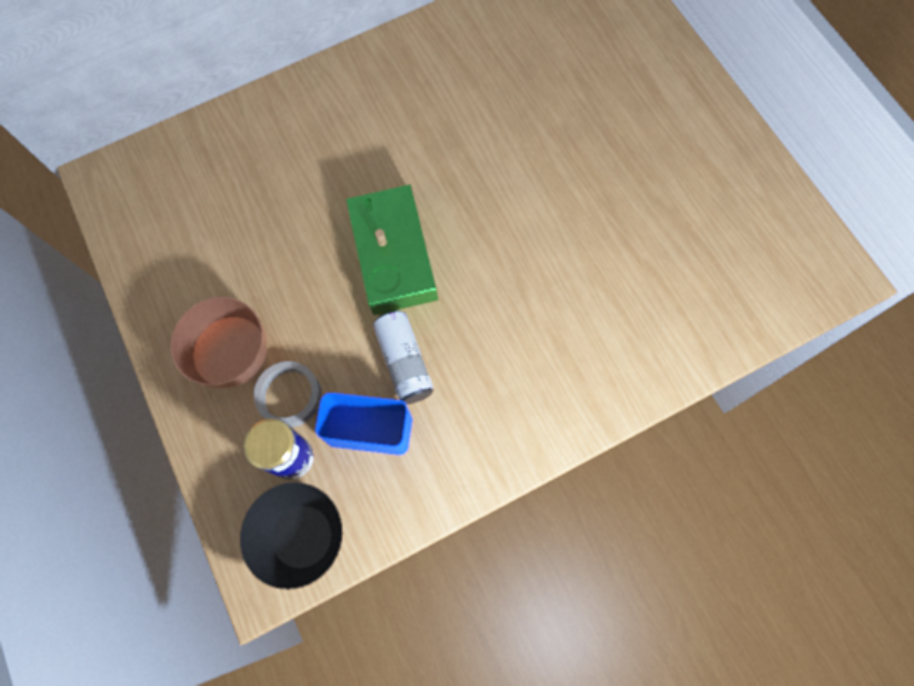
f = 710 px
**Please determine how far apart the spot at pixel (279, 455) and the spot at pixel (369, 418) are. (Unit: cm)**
17.1

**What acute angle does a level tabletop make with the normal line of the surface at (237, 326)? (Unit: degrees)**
89

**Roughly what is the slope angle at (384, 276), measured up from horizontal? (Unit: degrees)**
1

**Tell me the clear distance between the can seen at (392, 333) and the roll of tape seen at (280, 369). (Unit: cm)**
10.6

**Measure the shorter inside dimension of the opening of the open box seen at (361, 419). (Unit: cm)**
6.2

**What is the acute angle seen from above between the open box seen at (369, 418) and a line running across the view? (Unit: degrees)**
7

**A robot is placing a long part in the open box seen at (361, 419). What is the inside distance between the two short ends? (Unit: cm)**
12.0

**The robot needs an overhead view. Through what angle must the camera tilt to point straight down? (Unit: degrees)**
18

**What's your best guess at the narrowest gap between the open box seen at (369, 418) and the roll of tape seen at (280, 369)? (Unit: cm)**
1.9

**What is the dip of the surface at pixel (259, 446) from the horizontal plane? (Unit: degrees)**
0

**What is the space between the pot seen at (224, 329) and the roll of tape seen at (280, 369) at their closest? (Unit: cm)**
1.0

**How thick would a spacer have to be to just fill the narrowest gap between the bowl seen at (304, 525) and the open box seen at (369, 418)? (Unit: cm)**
6.3

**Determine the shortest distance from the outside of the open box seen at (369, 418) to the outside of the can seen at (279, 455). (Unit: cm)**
2.2

